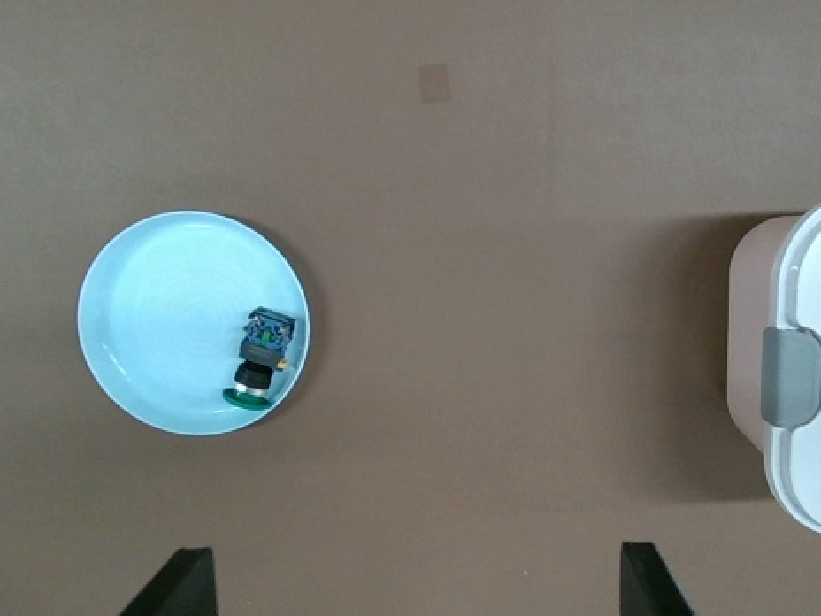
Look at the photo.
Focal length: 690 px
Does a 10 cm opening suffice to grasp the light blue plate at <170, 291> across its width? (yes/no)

no

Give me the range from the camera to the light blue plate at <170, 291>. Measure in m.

That's 0.563 m.

